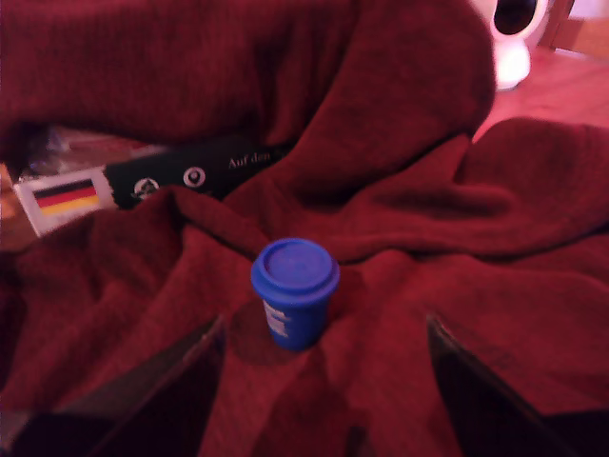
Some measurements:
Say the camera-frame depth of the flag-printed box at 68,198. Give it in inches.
Along the camera's viewing axis, the flag-printed box at 68,198 is 8.6 inches out.
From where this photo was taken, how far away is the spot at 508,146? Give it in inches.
The spot at 508,146 sits 10.5 inches from the camera.
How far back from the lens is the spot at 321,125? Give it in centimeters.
In this image, the depth of the spot at 321,125 is roughly 23.5 centimeters.
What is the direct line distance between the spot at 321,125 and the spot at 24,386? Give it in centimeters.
The real-world distance between the spot at 321,125 and the spot at 24,386 is approximately 17.9 centimeters.
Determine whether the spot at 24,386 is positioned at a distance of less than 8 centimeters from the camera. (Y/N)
N
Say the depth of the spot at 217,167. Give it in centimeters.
From where the picture was taken, the spot at 217,167 is about 24.7 centimeters away.
